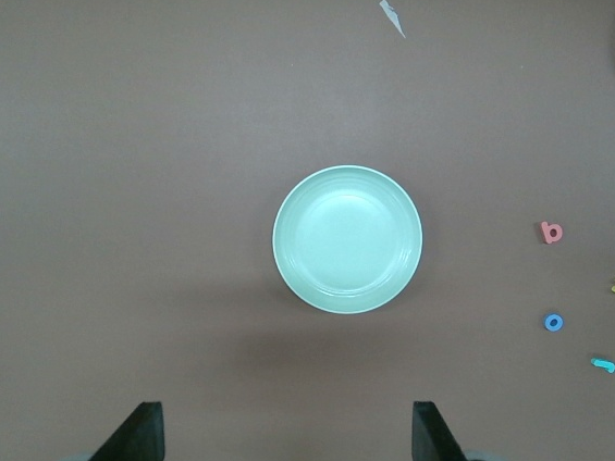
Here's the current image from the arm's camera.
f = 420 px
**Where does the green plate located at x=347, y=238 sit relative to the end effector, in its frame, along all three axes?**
To get to the green plate located at x=347, y=238: 0.053 meters right, 0.044 meters up and 0.418 meters forward.

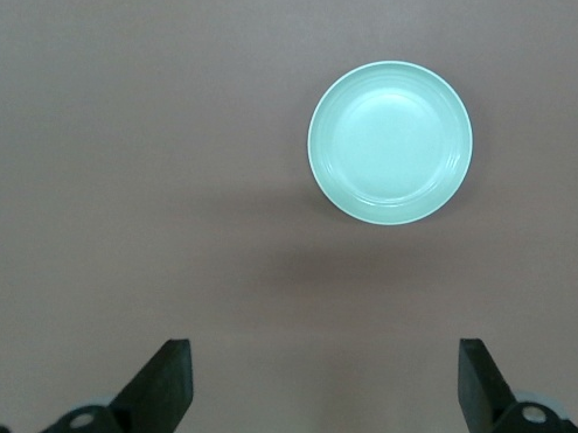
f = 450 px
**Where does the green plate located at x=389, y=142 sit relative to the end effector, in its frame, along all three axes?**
To get to the green plate located at x=389, y=142: 0.052 meters right, 0.070 meters up and 0.406 meters forward.

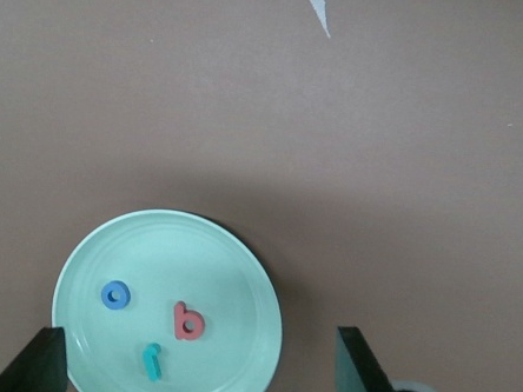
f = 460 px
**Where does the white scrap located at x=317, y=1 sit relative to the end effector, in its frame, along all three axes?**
To get to the white scrap located at x=317, y=1: 0.080 meters right, 0.176 meters up and 0.223 meters forward.

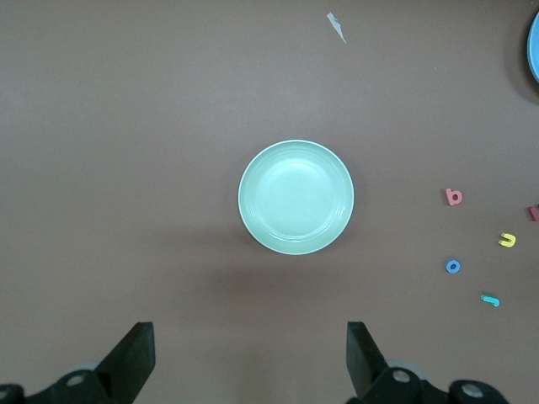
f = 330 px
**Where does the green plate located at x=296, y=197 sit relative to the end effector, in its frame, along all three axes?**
To get to the green plate located at x=296, y=197: 0.053 meters right, 0.041 meters up and 0.418 meters forward.

